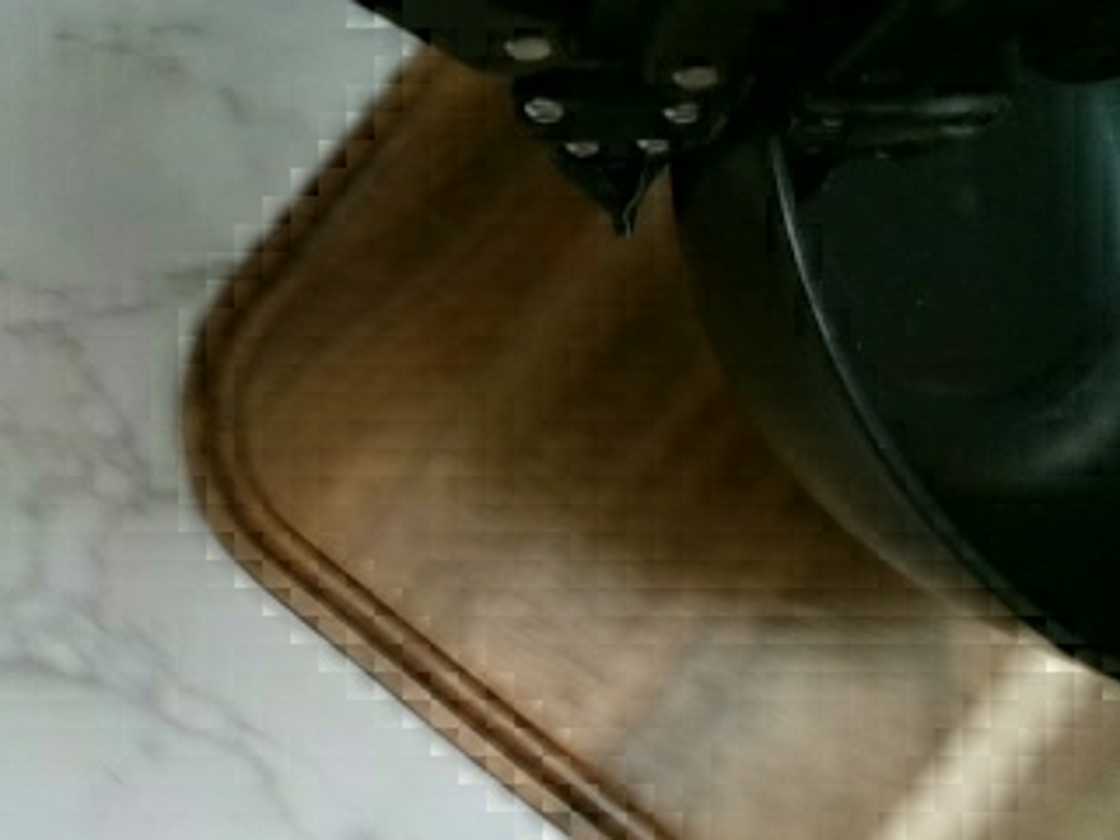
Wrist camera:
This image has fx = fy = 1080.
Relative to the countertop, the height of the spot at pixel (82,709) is 0.0 cm.
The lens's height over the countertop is 29.1 cm.
